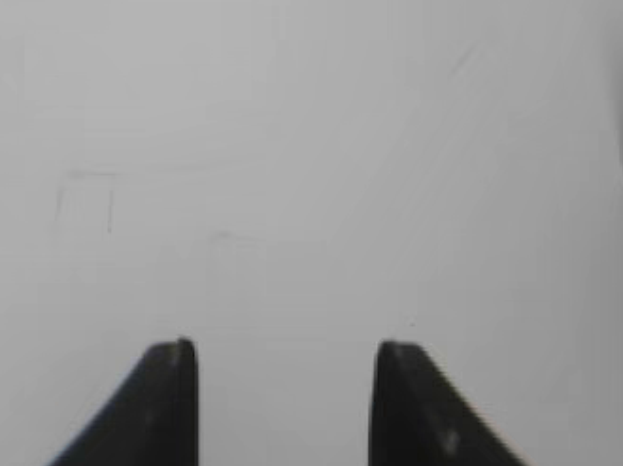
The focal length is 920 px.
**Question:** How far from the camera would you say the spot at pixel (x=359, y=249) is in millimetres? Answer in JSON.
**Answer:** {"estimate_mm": 448}

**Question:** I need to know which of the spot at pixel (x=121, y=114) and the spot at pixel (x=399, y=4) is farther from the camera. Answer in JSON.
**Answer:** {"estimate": "spot at pixel (x=399, y=4)"}

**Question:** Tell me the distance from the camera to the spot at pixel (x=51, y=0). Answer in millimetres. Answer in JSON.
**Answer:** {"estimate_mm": 558}

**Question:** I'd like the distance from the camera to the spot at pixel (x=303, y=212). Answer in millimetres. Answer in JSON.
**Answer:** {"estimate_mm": 461}

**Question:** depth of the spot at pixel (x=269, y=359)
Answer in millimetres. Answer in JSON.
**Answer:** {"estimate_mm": 407}

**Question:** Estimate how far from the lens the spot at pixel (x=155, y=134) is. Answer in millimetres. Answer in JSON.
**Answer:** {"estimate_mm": 489}

